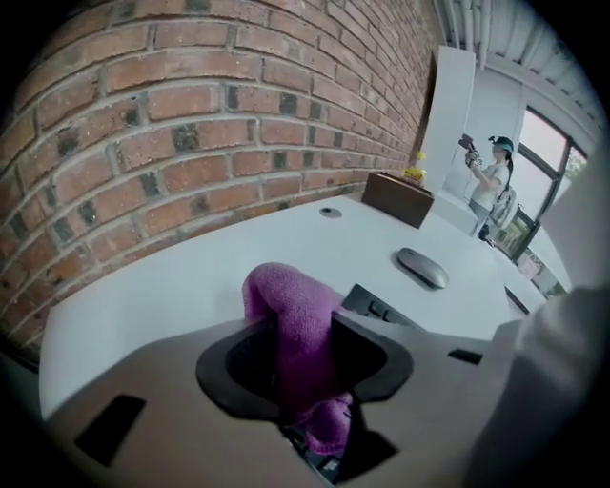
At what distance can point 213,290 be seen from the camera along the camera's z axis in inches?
6.44

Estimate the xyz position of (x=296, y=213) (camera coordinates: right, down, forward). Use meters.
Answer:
(-0.018, -0.068, 0.338)

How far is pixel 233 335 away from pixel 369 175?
477 mm

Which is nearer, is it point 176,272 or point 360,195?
point 176,272

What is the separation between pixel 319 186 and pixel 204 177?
309mm

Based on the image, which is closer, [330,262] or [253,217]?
[330,262]

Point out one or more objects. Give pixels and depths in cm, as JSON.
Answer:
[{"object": "purple cloth", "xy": [292, 306], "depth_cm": 9.5}]

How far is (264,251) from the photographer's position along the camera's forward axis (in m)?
0.230

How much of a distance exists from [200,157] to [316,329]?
0.925 ft

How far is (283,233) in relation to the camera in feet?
0.891

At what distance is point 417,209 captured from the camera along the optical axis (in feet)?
1.097

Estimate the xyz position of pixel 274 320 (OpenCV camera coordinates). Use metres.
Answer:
(-0.022, 0.056, 0.094)

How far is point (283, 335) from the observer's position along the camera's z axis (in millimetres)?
87

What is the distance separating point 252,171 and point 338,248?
0.226 m

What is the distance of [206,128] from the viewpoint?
0.163 meters

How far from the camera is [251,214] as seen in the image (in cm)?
31.4

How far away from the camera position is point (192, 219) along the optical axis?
22.7 centimetres

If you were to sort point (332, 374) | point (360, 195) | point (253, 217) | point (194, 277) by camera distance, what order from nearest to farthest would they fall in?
point (332, 374), point (194, 277), point (253, 217), point (360, 195)
